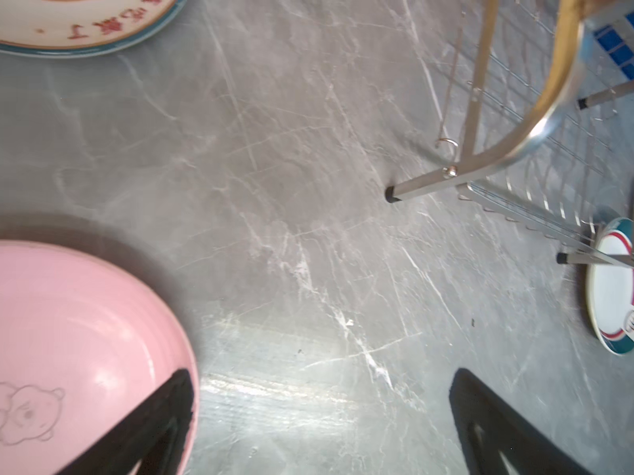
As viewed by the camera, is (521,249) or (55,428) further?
(521,249)

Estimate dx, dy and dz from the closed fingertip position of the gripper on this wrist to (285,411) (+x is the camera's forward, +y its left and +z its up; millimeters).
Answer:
(139, 29, -91)

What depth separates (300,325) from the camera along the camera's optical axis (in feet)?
0.78

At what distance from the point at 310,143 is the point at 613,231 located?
0.52m

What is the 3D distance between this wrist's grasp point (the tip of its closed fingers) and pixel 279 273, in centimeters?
14.2

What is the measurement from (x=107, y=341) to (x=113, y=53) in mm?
187

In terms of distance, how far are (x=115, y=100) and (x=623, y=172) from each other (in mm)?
734

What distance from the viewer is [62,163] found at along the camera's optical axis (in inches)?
7.06

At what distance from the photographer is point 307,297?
0.790 ft

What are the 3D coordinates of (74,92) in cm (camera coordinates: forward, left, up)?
(18.1, 16.2, 9.1)

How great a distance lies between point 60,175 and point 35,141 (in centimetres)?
2.3

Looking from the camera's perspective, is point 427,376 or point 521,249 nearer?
point 427,376

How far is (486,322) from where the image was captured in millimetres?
326

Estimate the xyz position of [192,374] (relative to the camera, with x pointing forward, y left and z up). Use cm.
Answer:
(18.3, 8.4, -8.6)

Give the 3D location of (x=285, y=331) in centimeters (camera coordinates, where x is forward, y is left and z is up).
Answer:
(23.3, 2.8, -7.6)

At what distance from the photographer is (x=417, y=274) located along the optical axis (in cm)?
28.7

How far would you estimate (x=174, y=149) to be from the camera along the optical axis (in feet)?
0.66

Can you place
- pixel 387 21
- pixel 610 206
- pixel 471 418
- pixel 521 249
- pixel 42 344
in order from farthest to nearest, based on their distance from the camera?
1. pixel 610 206
2. pixel 521 249
3. pixel 387 21
4. pixel 42 344
5. pixel 471 418

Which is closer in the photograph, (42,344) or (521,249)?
(42,344)

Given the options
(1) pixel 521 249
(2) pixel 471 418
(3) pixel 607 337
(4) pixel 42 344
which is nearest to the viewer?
(2) pixel 471 418

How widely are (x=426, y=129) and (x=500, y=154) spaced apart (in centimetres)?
14.4

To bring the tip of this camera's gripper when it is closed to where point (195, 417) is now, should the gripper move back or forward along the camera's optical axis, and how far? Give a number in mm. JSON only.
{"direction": "forward", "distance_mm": 85}

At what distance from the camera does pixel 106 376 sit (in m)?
0.19

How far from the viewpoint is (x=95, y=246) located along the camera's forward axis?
0.19m

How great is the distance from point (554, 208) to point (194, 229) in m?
0.47

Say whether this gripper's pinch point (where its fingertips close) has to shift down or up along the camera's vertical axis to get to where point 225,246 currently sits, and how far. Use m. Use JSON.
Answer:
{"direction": "up", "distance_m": 0.043}

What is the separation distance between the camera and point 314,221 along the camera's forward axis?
9.57 inches
